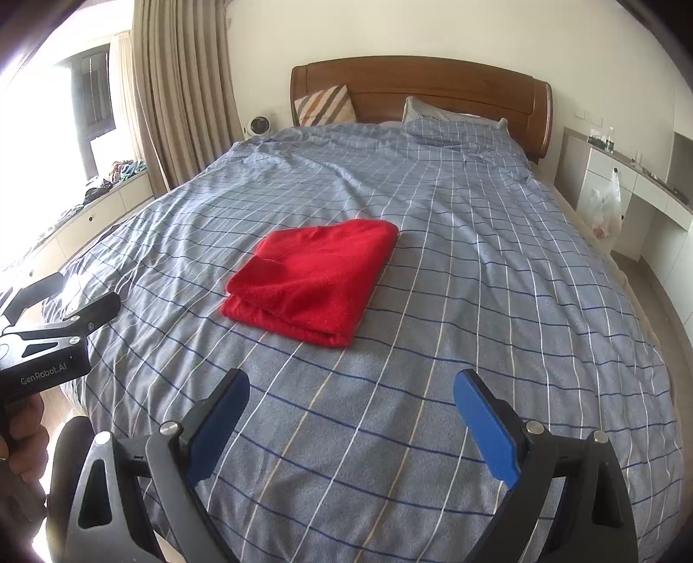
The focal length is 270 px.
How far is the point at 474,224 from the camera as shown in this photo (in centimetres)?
49.2

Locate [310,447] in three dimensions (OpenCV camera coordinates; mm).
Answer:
(-35, 133, 207)

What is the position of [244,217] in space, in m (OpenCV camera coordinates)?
(-0.243, -0.185, 0.563)

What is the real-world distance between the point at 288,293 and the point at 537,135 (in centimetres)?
183.9

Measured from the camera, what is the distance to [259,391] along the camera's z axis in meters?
0.252

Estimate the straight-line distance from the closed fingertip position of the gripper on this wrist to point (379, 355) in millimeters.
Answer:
158

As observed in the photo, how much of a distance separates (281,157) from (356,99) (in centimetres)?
97.9

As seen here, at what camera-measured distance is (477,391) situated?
0.088 metres

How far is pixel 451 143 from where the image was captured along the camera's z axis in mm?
1097

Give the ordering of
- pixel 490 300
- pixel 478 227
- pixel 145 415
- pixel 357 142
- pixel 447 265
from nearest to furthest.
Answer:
pixel 145 415
pixel 490 300
pixel 447 265
pixel 478 227
pixel 357 142

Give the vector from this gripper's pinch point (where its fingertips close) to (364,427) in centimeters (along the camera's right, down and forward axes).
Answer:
(1.2, 8.1, 9.0)

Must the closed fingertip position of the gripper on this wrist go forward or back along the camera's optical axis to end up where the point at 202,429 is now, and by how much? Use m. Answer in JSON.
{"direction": "back", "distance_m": 0.064}

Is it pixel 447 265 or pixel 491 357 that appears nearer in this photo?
pixel 491 357

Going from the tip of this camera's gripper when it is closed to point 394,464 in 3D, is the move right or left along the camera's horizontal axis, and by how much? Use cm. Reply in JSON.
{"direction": "right", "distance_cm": 3.7}

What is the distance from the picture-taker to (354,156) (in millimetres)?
940

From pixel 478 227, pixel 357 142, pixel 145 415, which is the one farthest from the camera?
pixel 357 142

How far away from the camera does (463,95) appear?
47.03 inches

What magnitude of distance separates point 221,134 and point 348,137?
60.85 inches

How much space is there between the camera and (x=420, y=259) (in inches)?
16.19

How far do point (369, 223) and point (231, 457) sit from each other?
16.22 inches

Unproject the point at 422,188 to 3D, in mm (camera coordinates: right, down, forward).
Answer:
(194, -290, 653)

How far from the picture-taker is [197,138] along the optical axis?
1659mm

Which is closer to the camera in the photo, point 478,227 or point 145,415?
point 145,415

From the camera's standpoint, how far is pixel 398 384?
0.830ft

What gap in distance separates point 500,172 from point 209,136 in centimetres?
224.8

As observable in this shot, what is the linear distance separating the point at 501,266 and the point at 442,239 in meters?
0.120

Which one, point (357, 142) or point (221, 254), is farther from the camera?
point (357, 142)
